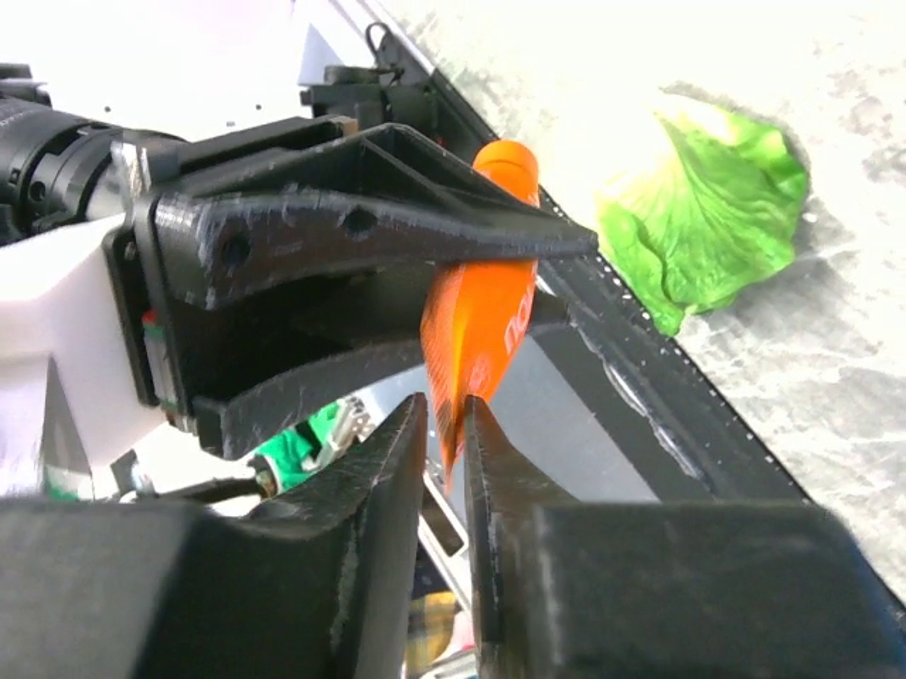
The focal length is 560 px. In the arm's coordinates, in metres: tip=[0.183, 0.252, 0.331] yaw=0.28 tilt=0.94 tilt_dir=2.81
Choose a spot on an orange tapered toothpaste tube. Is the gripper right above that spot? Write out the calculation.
Orange tapered toothpaste tube: at (476, 317)
Going straight down, the gripper lands at: (447, 403)
Error right in the image ≈ -0.004 m
Error up in the image ≈ 0.020 m
Image right, in the arm's axes = (cos(yaw), sin(yaw)) = (cos(0.28), sin(0.28)) = (0.961, 0.276)
Image up, in the arm's axes = (-sin(yaw), cos(yaw)) = (-0.276, 0.961)
Move = error right × image right + error up × image up = -0.004 × (0.961, 0.276) + 0.020 × (-0.276, 0.961) = (-0.009, 0.018) m
Target = tip + move = (0.183, 0.252) + (-0.009, 0.018) = (0.174, 0.270) m
Length of the move = √((-0.009)² + 0.018²) = 0.02012 m
Lined up (within 0.02 m)? 0.02012 ≥ 0.02, so no
